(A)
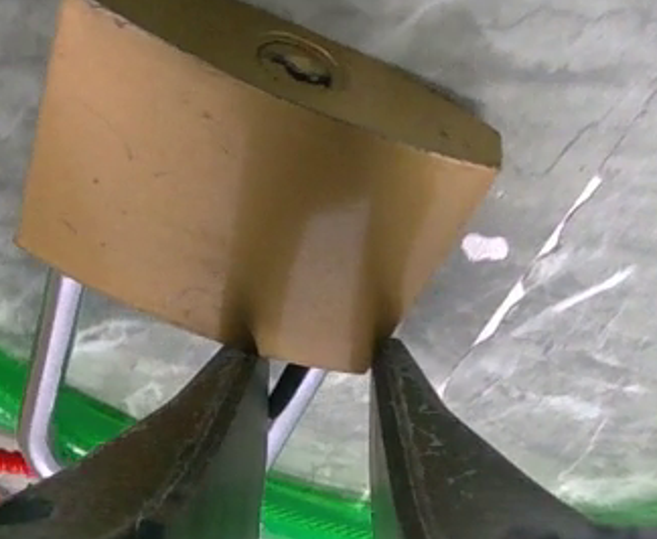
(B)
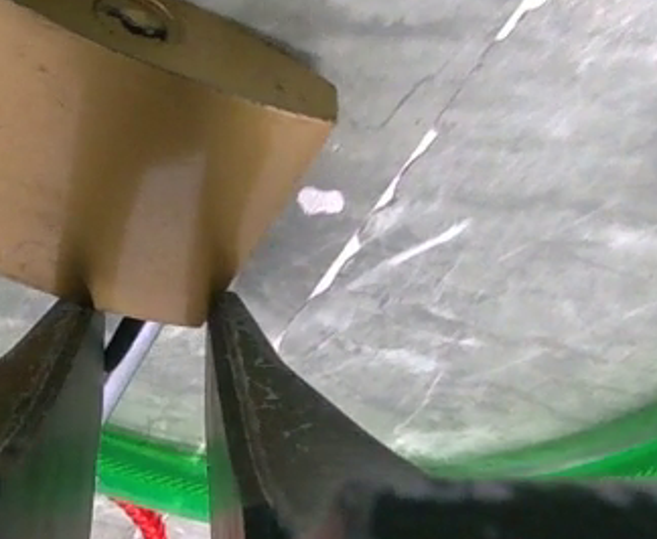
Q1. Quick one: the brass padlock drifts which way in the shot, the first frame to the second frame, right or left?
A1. left

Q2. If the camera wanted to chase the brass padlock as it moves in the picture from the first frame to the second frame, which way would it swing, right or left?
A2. left

